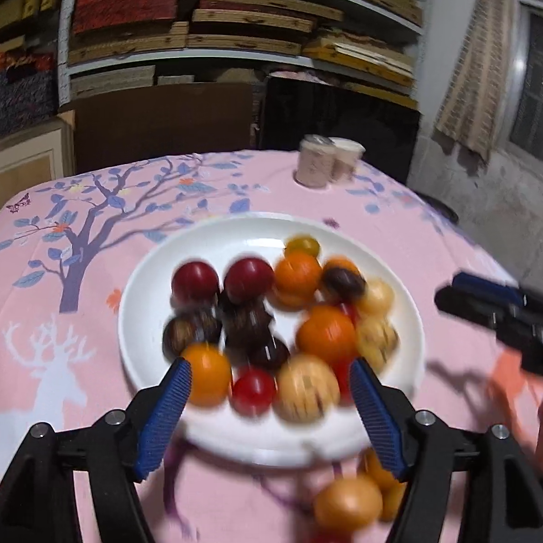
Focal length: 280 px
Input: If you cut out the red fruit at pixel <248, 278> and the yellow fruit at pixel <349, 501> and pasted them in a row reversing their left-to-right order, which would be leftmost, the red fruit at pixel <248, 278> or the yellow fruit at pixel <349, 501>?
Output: The yellow fruit
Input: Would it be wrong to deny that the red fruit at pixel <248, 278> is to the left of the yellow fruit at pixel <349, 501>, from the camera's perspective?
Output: Yes
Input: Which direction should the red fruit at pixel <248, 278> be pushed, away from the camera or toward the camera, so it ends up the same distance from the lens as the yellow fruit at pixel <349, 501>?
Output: Toward the camera
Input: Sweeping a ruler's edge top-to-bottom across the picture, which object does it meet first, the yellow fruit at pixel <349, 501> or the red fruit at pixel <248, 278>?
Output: The red fruit
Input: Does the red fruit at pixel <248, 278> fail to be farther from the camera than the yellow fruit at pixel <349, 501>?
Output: No
